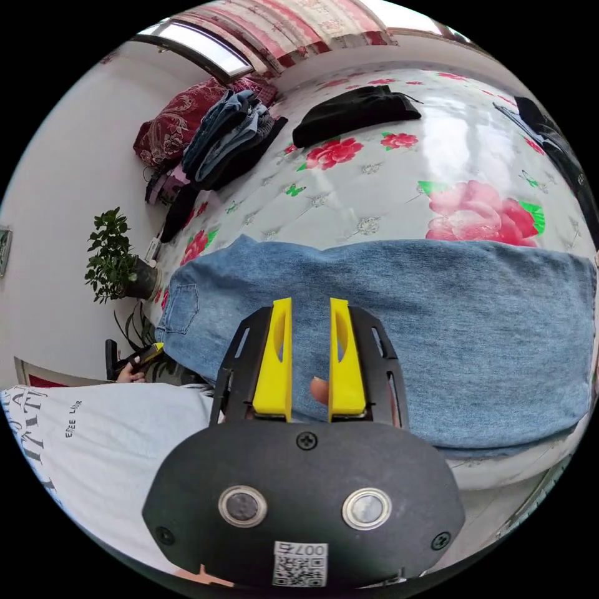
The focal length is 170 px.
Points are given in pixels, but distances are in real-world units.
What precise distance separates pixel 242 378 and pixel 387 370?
64 millimetres

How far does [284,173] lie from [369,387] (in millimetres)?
507

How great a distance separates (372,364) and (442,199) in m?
0.27

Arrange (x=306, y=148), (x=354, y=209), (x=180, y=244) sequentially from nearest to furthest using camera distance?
(x=354, y=209)
(x=306, y=148)
(x=180, y=244)

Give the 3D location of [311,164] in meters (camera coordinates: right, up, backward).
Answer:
(0.023, 0.340, -0.342)

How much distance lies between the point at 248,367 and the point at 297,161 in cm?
50.7

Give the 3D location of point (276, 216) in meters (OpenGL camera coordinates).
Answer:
(-0.054, 0.190, -0.346)

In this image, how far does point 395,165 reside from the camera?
0.752ft

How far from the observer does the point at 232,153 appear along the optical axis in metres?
0.43

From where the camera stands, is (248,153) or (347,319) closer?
(347,319)

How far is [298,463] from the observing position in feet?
0.12

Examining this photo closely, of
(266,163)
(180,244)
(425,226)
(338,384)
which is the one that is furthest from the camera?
(180,244)

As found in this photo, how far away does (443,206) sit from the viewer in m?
0.18

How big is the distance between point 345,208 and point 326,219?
0.128 feet

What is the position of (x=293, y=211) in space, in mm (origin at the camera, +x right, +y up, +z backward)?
(-16, 190, -323)

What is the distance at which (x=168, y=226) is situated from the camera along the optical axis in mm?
731

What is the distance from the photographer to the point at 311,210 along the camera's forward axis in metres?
0.30

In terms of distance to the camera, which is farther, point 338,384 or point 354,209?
point 354,209

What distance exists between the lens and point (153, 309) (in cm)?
68.1

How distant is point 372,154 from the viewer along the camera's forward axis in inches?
10.21

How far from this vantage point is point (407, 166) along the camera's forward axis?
21.6 centimetres

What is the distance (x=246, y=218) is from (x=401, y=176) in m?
0.37

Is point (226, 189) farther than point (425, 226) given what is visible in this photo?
Yes
